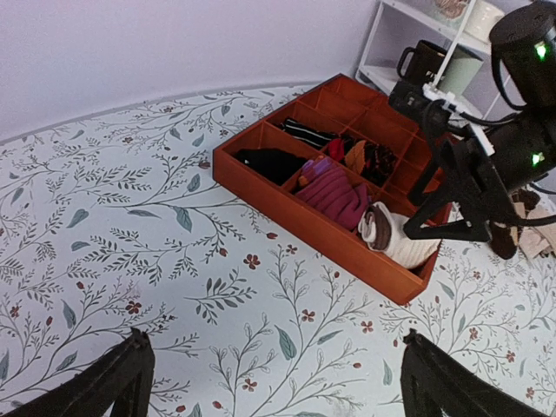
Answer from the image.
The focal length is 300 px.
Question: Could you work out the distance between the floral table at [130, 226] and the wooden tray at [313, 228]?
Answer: It comes to 19.9 centimetres.

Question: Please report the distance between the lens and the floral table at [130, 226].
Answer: Roughly 30.1 centimetres.

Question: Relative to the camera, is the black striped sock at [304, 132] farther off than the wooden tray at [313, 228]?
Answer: Yes

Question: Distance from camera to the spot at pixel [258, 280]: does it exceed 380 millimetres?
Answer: No

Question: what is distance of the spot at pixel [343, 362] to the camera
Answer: I'd say 24.5 centimetres.

